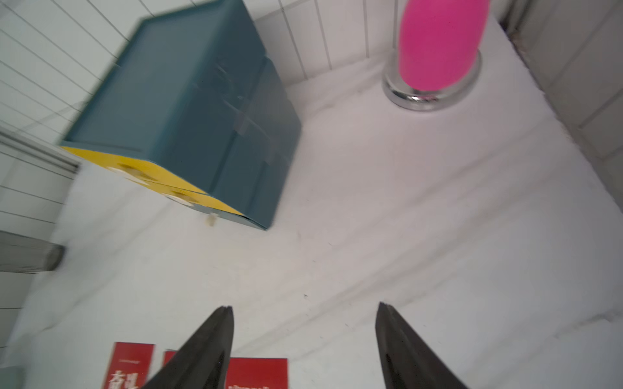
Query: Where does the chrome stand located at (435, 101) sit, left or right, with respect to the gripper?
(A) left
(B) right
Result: B
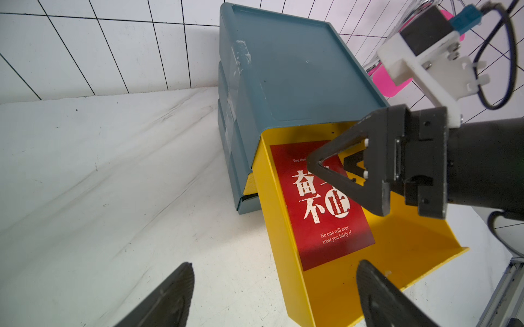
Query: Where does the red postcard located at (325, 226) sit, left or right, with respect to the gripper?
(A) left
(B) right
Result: B
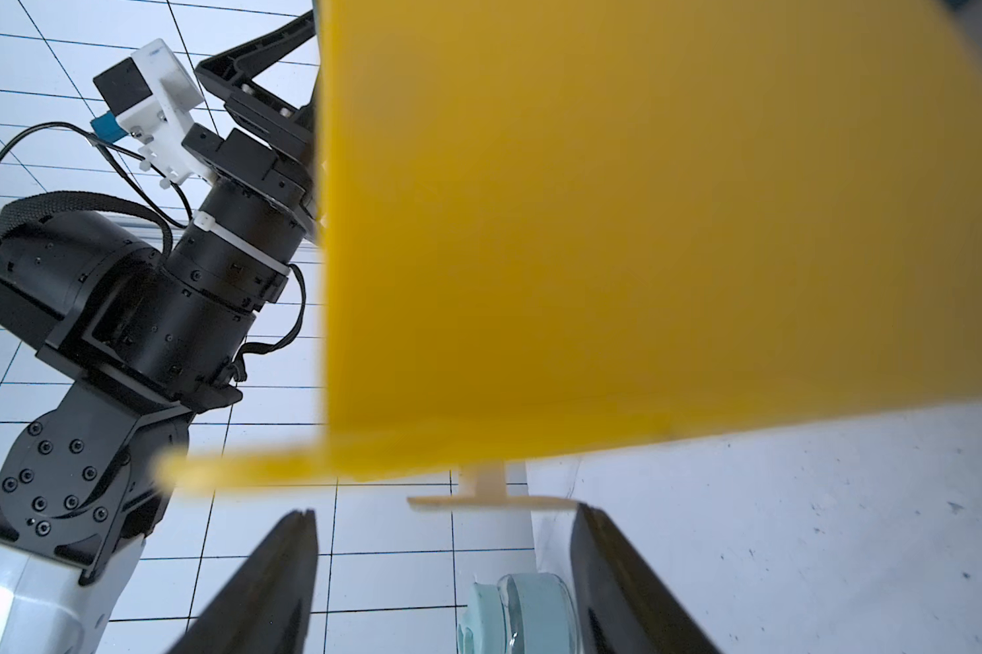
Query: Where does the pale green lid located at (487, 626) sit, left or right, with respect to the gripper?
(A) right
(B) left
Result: A
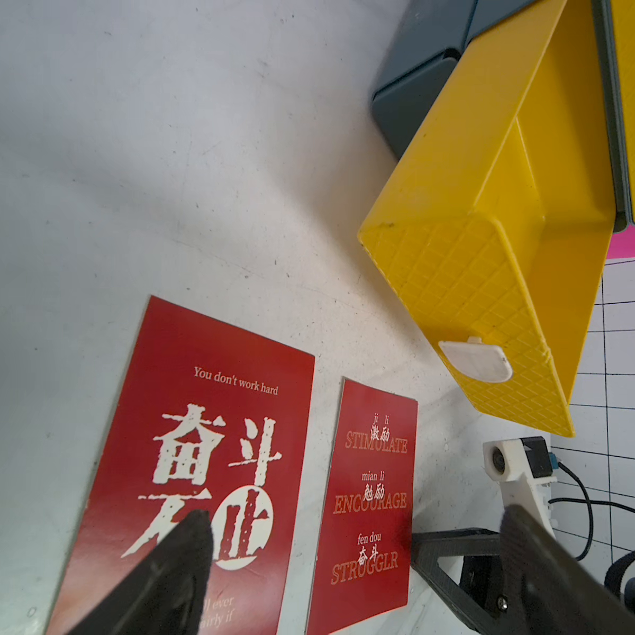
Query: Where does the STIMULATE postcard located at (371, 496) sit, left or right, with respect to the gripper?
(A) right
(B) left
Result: A
